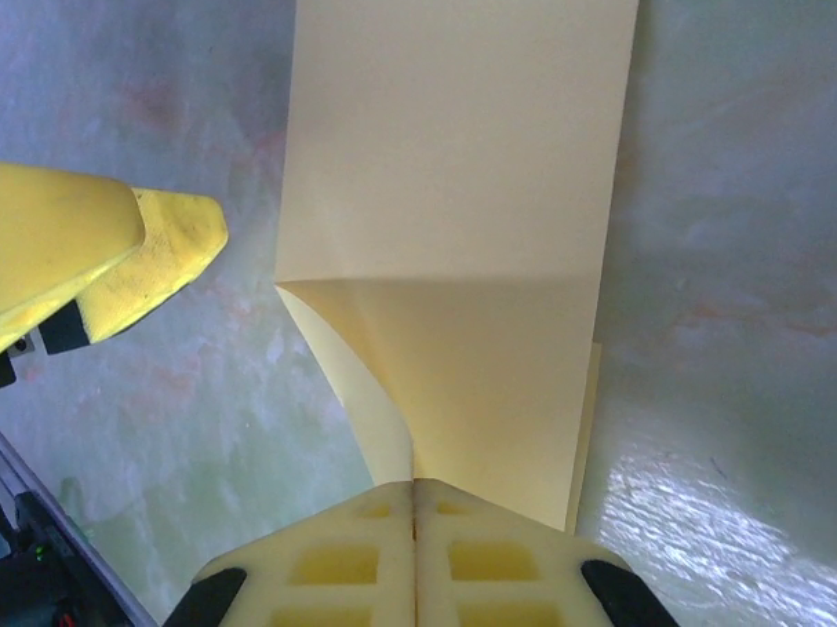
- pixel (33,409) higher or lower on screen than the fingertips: higher
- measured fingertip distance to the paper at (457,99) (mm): 98
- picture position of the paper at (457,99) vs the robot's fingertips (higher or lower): higher
